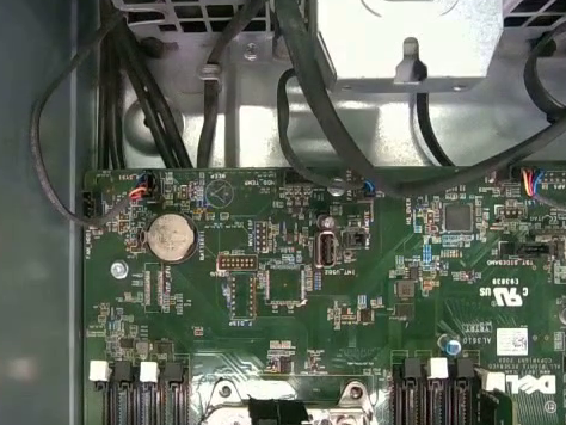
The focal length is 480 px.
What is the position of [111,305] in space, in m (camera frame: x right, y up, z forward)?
(-0.076, -0.041, 0.202)

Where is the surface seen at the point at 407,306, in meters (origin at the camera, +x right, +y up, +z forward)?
(0.053, -0.041, 0.206)

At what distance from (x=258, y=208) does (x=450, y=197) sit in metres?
0.083

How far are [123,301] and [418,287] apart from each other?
12.9 cm

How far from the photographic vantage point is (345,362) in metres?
0.204

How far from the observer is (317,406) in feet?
0.650

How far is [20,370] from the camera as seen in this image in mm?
153

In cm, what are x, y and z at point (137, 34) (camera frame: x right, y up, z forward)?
(-6.7, 8.2, 21.6)

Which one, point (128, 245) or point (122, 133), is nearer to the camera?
point (128, 245)

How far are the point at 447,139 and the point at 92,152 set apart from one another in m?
0.164

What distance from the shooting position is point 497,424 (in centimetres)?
18.0

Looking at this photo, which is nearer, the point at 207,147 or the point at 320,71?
the point at 320,71

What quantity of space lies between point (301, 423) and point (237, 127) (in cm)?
13.8

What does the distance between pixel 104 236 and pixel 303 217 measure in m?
0.088

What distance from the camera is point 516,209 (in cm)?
21.1

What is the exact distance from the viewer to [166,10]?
0.647 feet

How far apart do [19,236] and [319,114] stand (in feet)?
0.354

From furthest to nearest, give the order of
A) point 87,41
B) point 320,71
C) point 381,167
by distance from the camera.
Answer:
point 381,167, point 87,41, point 320,71

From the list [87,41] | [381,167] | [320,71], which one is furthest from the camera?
[381,167]

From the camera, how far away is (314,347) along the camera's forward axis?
0.668 ft

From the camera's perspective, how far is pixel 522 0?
0.654ft

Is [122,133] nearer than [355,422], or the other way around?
[355,422]

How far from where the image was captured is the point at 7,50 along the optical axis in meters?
0.152
